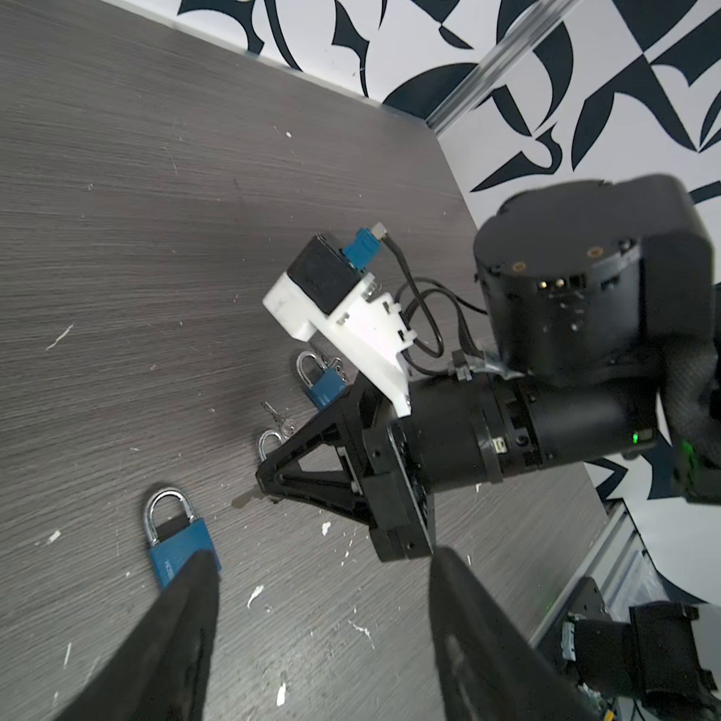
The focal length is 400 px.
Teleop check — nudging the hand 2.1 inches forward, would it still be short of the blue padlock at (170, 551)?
yes
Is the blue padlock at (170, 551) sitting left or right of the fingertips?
left
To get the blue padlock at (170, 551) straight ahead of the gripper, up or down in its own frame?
down
